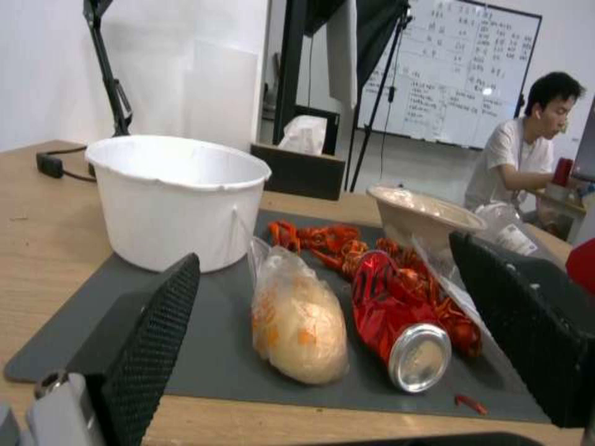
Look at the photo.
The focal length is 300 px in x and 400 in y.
**Quick check: the crushed red can at [397, 324] wider than 100 mm?**
no

**For this image, determine the depth of the crushed red can at [397, 324].**
about 275 mm

